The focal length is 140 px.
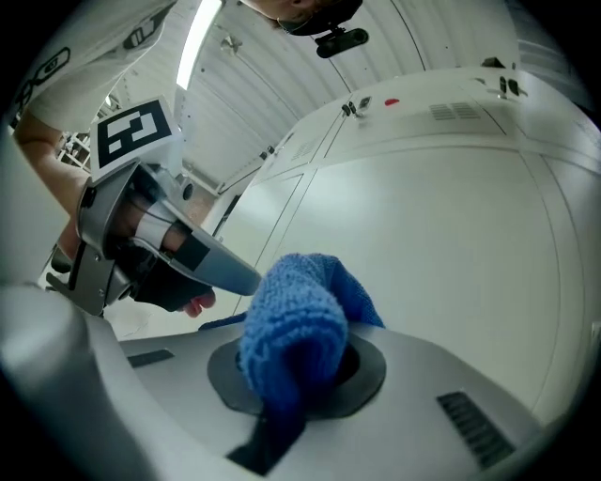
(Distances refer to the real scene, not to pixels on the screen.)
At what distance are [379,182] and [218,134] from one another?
3.281m

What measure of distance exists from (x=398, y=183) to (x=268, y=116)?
2293mm

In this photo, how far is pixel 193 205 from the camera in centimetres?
373.3

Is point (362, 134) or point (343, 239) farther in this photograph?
point (362, 134)

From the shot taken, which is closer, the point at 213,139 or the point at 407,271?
the point at 407,271

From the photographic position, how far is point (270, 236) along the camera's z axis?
20.3 cm

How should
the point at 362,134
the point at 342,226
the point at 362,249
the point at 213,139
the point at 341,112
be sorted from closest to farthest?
1. the point at 362,249
2. the point at 342,226
3. the point at 362,134
4. the point at 341,112
5. the point at 213,139

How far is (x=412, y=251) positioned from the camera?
0.085 meters

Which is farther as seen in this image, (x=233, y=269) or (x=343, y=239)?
(x=343, y=239)

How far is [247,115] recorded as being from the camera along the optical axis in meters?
1.609

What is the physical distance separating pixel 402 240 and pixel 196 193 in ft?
17.183

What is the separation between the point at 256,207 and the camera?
298mm

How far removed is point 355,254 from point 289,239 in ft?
0.281

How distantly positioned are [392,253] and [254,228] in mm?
219

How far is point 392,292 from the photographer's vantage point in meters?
0.082

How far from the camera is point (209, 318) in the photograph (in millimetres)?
209

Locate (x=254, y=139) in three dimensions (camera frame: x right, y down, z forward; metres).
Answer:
(-0.814, -1.736, 2.078)

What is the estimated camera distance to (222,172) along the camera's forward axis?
11.492ft

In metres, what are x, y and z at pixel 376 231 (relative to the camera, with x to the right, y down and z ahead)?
(0.061, -0.007, 0.110)

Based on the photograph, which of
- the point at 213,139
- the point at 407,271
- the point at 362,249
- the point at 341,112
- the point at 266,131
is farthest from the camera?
the point at 213,139

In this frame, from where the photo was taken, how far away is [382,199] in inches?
4.65

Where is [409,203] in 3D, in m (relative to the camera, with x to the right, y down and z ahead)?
(0.090, -0.031, 0.100)

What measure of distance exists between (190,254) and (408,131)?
26.4 centimetres
